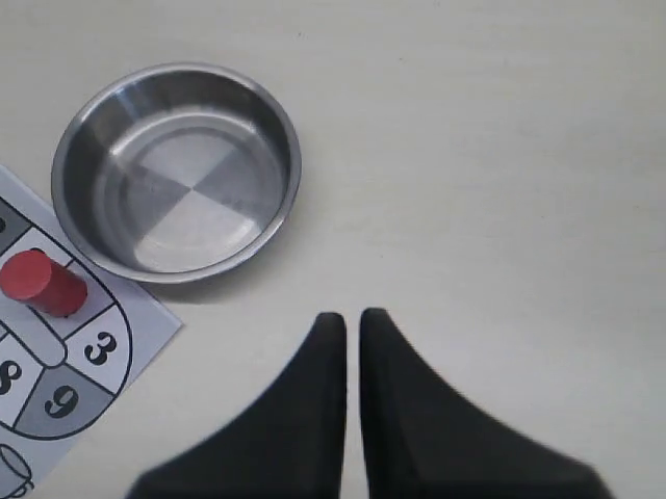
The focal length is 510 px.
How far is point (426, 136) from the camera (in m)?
0.44
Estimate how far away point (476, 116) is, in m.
0.45
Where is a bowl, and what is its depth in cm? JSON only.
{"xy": [177, 172], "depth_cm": 42.0}
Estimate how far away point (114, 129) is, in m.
0.41
